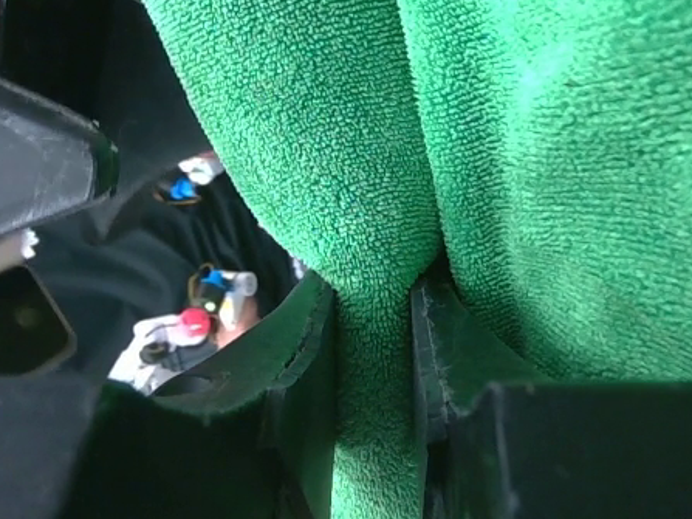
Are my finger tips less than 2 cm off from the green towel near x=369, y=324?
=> no
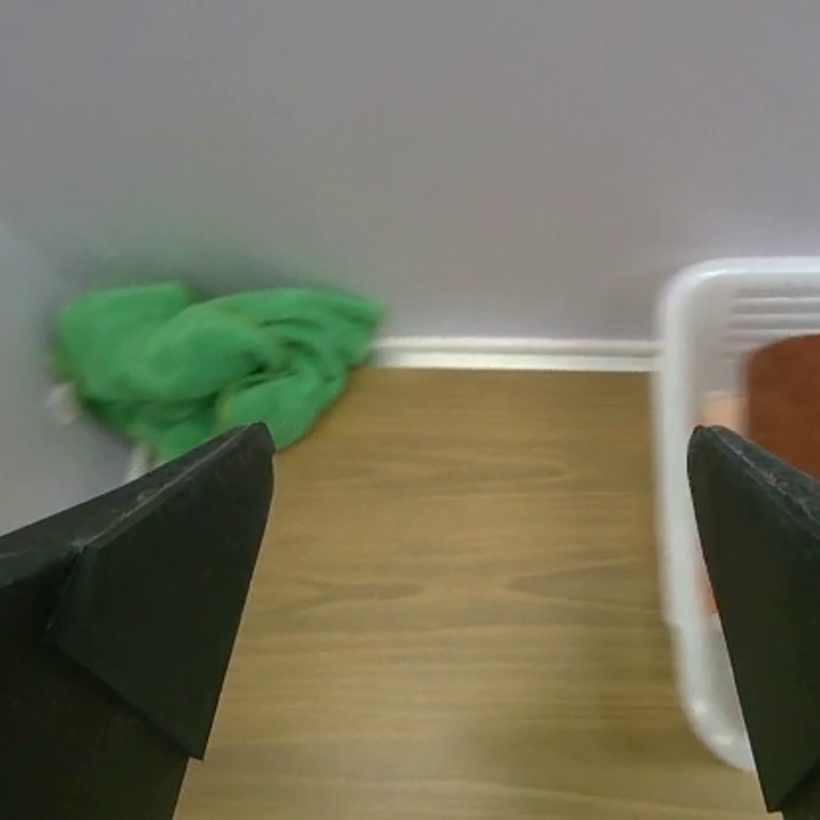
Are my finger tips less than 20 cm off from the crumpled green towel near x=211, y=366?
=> no
